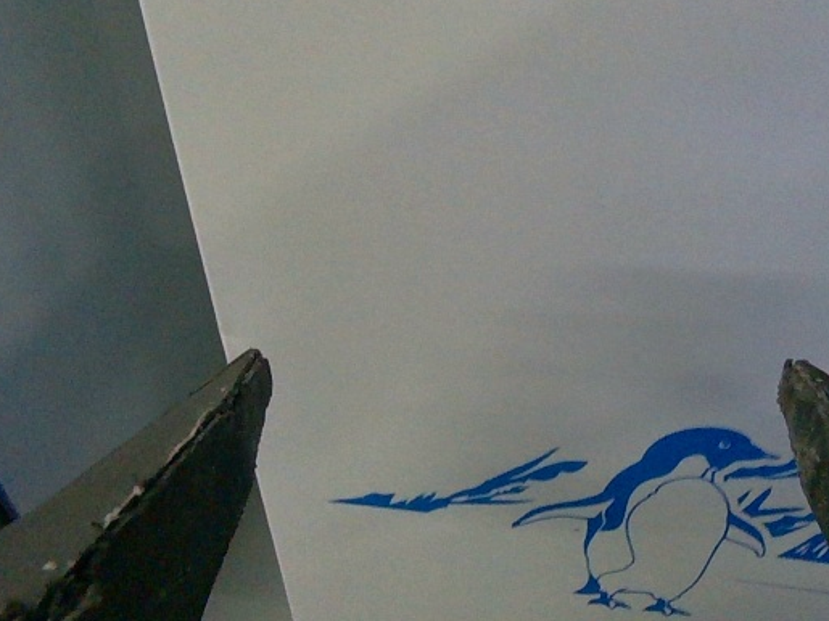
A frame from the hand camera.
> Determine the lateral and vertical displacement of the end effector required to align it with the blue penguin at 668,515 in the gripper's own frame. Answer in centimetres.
The gripper should go 7.0 centimetres to the right and 14.6 centimetres down.
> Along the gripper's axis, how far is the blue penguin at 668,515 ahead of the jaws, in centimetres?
8.4 centimetres more.
